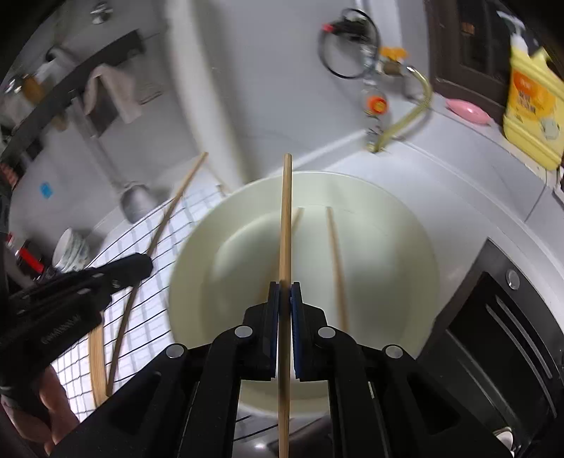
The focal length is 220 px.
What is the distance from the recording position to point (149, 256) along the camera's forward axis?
0.156m

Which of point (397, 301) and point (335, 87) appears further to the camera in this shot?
point (335, 87)

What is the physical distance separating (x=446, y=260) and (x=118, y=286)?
370 mm

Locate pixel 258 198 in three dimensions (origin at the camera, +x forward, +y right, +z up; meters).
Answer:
(0.310, -0.036, 0.060)

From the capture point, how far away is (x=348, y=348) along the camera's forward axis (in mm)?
68

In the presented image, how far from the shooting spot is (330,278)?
0.249 meters

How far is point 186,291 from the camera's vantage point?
0.792ft

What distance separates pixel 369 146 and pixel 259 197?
11.09 inches

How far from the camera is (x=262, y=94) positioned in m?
0.267

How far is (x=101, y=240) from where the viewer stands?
1.513 ft

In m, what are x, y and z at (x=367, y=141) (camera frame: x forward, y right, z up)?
(0.401, 0.180, 0.210)

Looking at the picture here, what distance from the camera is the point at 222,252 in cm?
30.5

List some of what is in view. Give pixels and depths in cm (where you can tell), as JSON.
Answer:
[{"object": "dark appliance", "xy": [511, 335]}, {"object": "metal ladle", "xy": [138, 201], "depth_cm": 40.7}, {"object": "sauce bottle", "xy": [25, 257]}]

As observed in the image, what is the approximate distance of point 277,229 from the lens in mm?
309

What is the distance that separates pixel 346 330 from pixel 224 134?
0.288 metres

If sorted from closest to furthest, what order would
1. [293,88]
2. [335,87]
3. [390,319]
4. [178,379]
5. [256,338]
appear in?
[178,379] < [256,338] < [390,319] < [293,88] < [335,87]

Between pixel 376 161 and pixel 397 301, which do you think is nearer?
pixel 397 301

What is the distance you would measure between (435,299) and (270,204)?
0.251 m
